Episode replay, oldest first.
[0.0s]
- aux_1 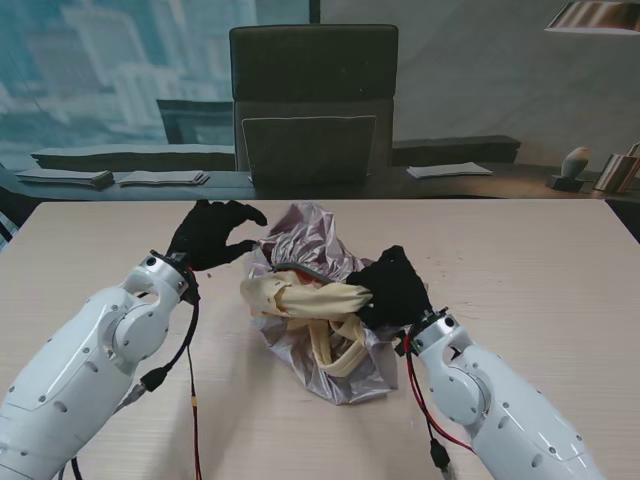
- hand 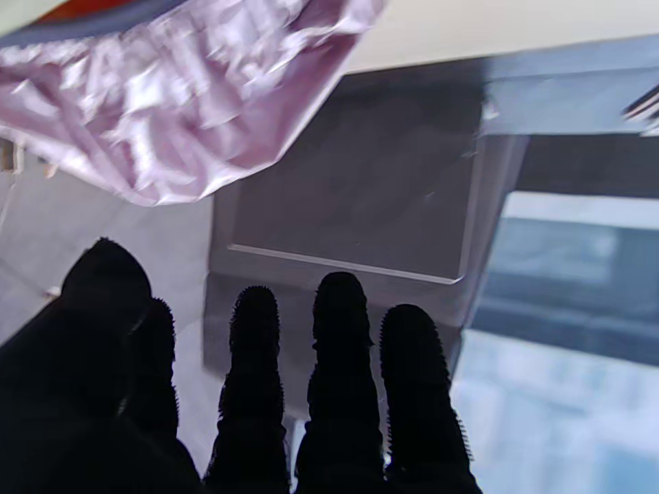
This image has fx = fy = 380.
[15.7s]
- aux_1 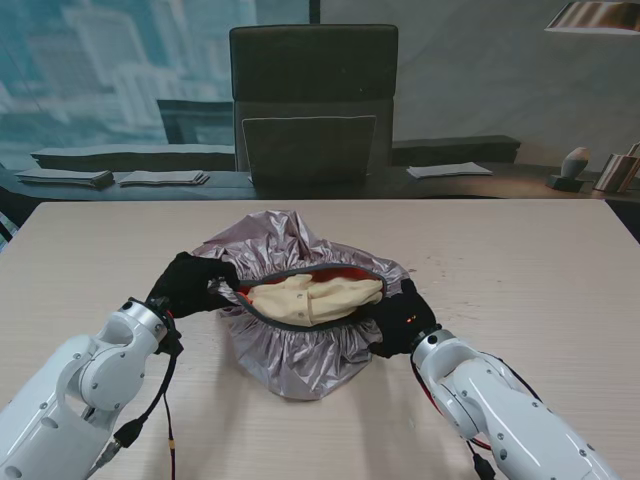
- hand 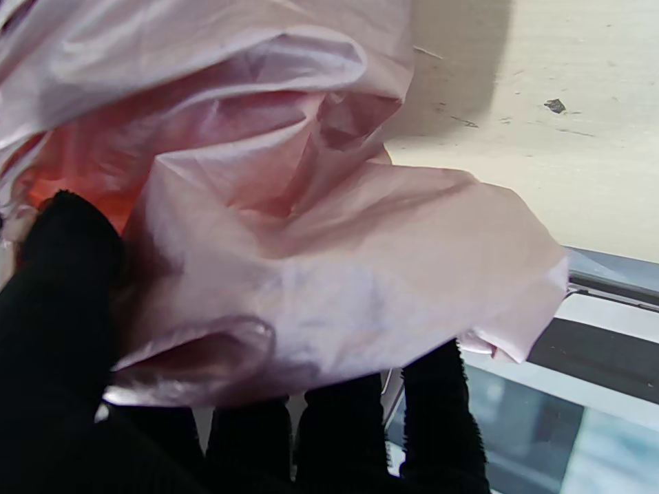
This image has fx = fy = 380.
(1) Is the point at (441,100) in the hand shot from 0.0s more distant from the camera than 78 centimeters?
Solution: no
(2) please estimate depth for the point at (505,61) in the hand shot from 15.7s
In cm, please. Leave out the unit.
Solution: 22.7
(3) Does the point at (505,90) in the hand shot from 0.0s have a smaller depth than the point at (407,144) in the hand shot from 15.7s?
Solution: no
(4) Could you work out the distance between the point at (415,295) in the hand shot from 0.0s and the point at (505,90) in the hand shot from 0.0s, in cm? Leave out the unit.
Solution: 24.4
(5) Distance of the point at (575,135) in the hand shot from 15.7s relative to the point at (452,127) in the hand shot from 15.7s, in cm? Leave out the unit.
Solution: 7.6
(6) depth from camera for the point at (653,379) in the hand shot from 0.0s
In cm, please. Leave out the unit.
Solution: 38.9
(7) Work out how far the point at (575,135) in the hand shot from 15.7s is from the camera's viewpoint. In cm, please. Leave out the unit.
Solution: 28.1
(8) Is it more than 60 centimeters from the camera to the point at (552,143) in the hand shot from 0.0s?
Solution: no
